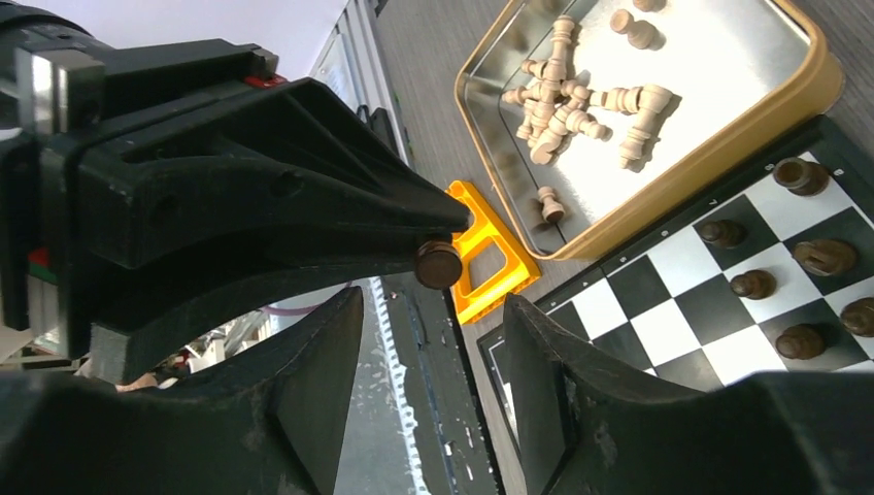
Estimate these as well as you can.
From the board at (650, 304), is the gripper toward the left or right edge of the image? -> left
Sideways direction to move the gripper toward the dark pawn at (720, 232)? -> right
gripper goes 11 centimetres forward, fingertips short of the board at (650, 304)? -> no
